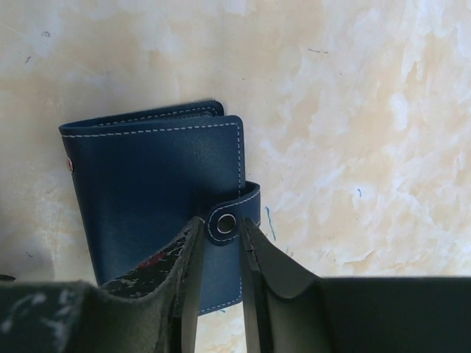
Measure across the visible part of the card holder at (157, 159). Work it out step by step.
Real span ≈ 8.7 cm
Edges: (86, 230), (259, 188)
Span in pixels = sqrt((259 - 86)^2 + (230 - 188)^2) = 178 px
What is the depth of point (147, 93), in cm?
14.5
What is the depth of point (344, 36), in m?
0.173
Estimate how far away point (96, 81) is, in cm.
13.6
